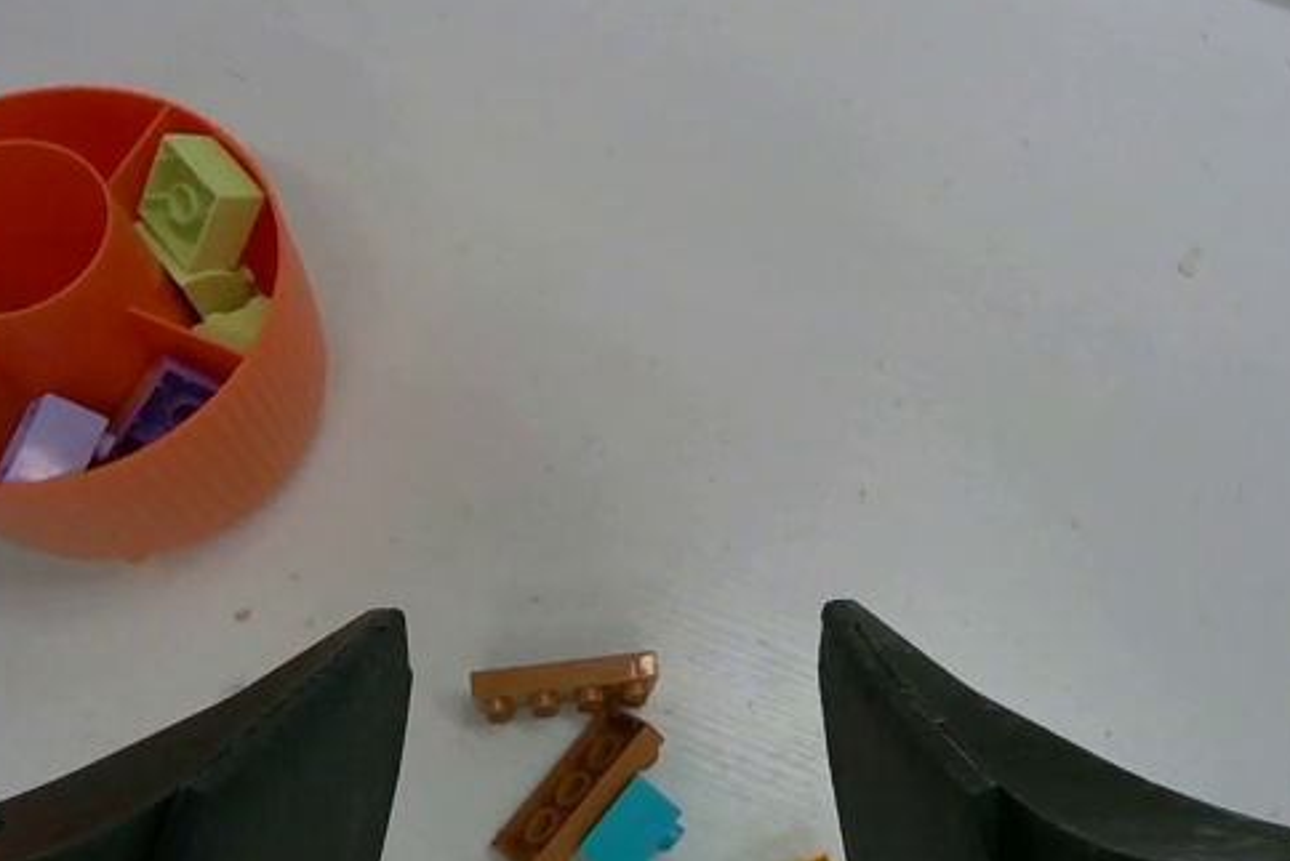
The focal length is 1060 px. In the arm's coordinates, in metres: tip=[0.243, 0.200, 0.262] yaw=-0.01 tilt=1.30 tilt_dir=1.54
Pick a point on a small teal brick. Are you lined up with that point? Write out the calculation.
Small teal brick: pixel (641, 827)
Spot straight below the gripper: (599, 817)
Error right in the picture ≈ 0.013 m
Error up in the picture ≈ -0.003 m
Picture right, in the arm's axes = (cos(yaw), sin(yaw)) = (cos(-0.01), sin(-0.01)) = (1.000, -0.010)
Picture up, in the arm's axes = (-sin(yaw), cos(yaw)) = (0.010, 1.000)
Move = error right × picture right + error up × picture up = 0.013 × (1.000, -0.010) + (-0.003) × (0.010, 1.000) = (0.013, -0.003) m
Target = tip + move = (0.243, 0.200) + (0.013, -0.003) = (0.256, 0.197) m
Length of the move = √(0.013² + (-0.003)²) = 0.013 m
Lined up (within 0.02 m)? 0.013 < 0.02, so yes
